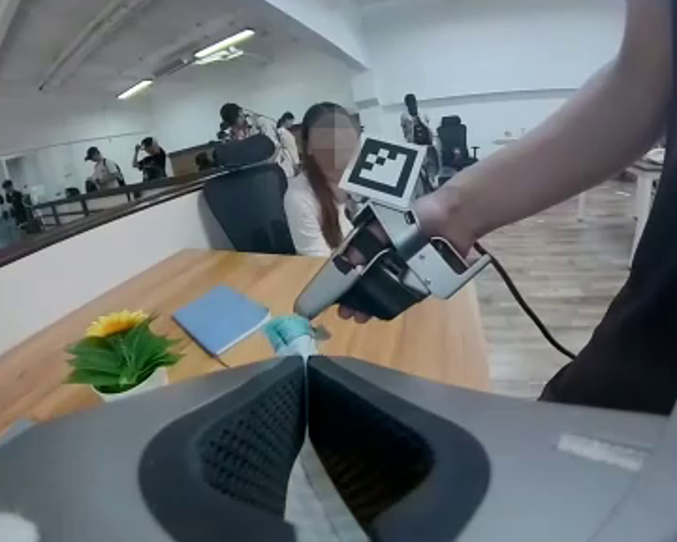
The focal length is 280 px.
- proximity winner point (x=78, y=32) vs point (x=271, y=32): point (x=78, y=32)
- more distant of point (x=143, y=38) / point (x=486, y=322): point (x=143, y=38)
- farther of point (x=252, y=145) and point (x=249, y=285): point (x=252, y=145)
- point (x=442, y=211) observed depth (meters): 0.26
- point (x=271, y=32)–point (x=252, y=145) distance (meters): 4.11
